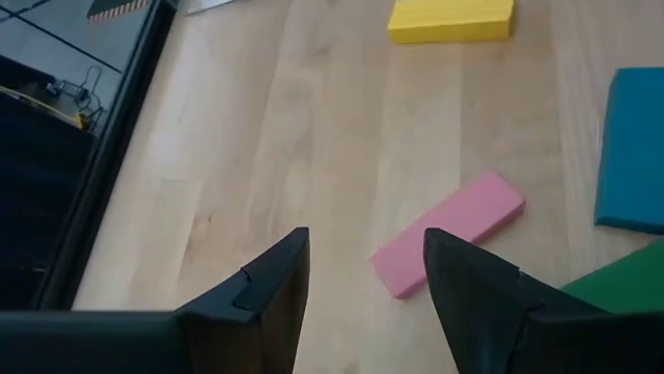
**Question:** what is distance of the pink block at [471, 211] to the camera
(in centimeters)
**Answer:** Along the camera's viewing axis, the pink block at [471, 211] is 15.9 cm out.

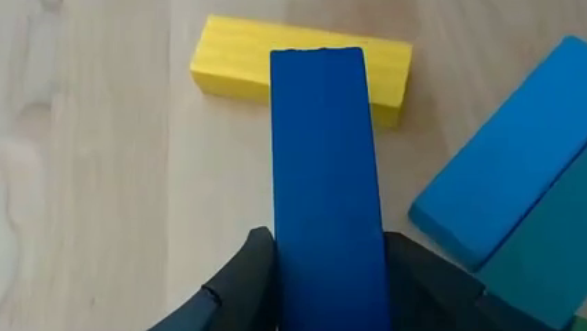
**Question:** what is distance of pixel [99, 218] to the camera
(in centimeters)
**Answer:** Along the camera's viewing axis, pixel [99, 218] is 15.0 cm out.

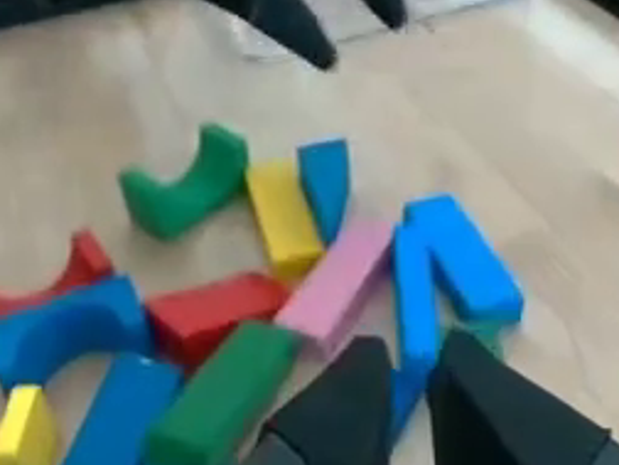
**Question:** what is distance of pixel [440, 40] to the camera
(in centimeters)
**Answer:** Along the camera's viewing axis, pixel [440, 40] is 52.5 cm out.

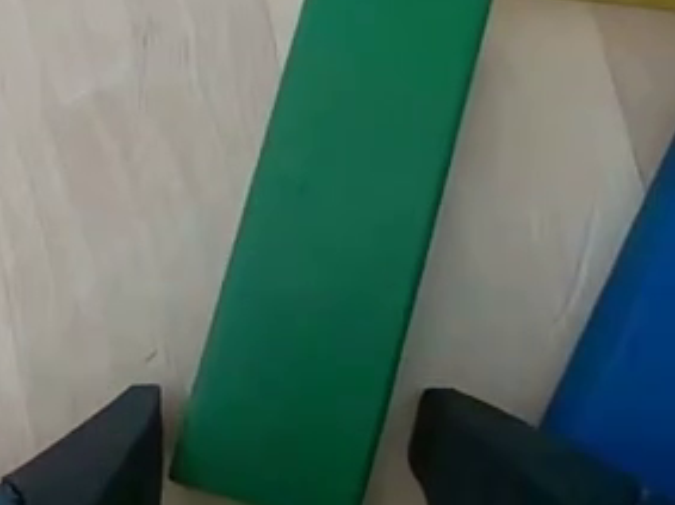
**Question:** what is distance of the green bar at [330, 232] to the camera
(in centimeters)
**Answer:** Along the camera's viewing axis, the green bar at [330, 232] is 10.0 cm out.

